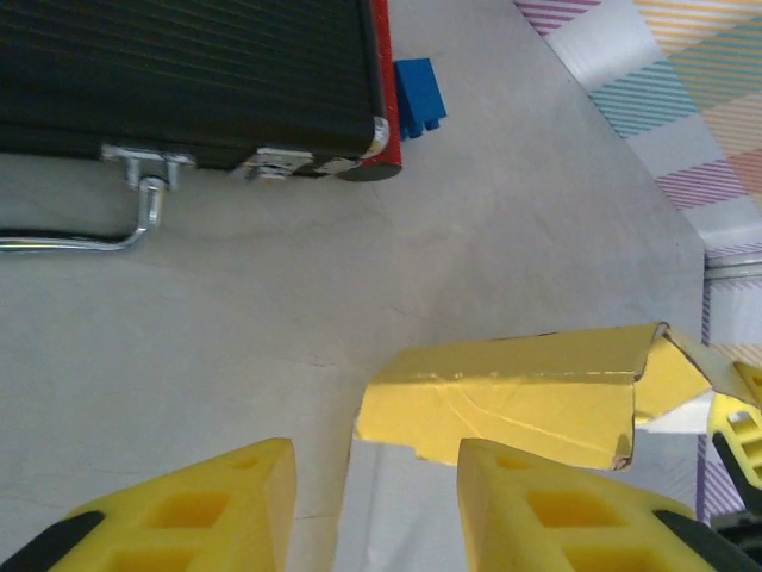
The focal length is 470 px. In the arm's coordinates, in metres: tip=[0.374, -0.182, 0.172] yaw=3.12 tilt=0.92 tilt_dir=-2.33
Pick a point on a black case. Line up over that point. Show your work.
Black case: at (212, 80)
Going straight down, the gripper lands at: (151, 414)
Gap right in the image ≈ -0.008 m, ignoring height (the point only appears right of the landing spot because of the viewpoint)
Gap up in the image ≈ 0.123 m
Image right, in the arm's axes = (cos(yaw), sin(yaw)) = (cos(3.12), sin(3.12)) = (-1.000, 0.022)
Image up, in the arm's axes = (-sin(yaw), cos(yaw)) = (-0.022, -1.000)
Move = gap right × image right + gap up × image up = -0.008 × (-1.000, 0.022) + 0.123 × (-0.022, -1.000) = (0.005, -0.123) m
Target = tip + move = (0.374, -0.182) + (0.005, -0.123) = (0.379, -0.305) m
Length of the move = √(0.005² + (-0.123)²) = 0.123 m
Lined up before moving (within 0.02 m)? 0.123 ≥ 0.02, so no
